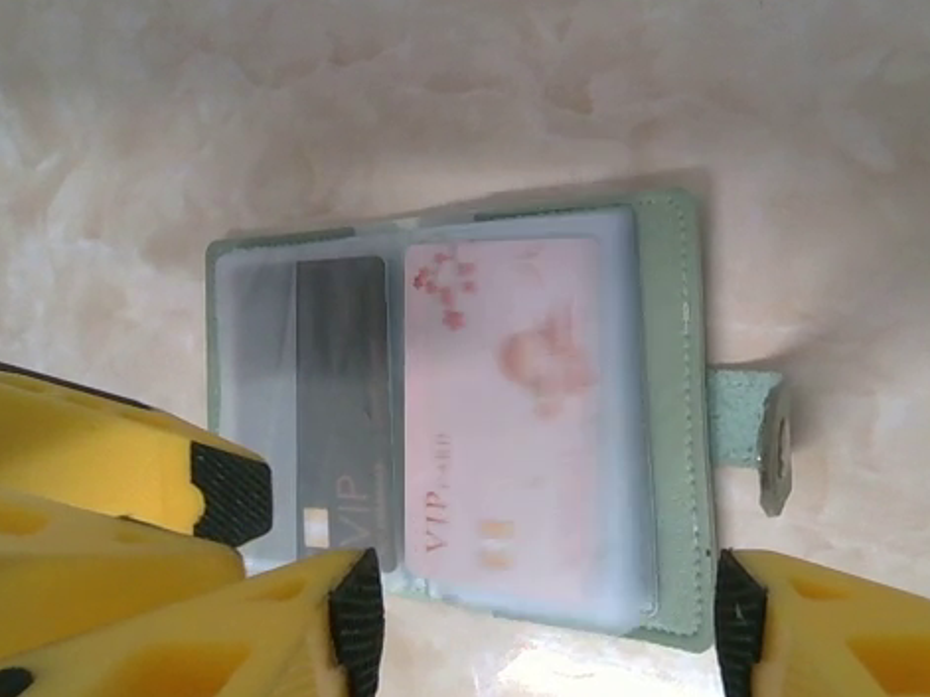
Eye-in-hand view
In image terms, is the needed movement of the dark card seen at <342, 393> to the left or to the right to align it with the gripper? right
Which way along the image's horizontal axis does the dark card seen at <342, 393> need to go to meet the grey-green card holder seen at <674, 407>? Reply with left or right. right
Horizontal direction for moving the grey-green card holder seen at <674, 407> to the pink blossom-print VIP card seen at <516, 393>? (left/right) left
